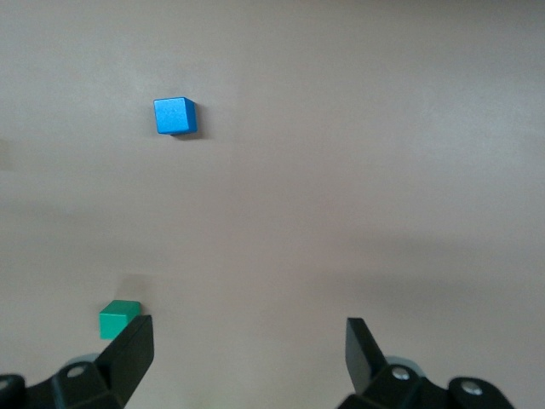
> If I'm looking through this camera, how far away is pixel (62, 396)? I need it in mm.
Its depth is about 96 millimeters.
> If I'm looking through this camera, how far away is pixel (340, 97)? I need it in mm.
Its depth is about 522 millimeters.
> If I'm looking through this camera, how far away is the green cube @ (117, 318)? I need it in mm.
Its depth is about 554 millimeters.
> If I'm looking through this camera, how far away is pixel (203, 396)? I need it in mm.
Its depth is about 628 millimeters.
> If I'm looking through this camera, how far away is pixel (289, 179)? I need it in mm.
Its depth is about 548 millimeters.
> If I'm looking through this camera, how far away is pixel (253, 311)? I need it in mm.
Its depth is about 593 millimeters.
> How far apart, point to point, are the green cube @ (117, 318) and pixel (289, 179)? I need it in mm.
Looks like 373 millimeters.
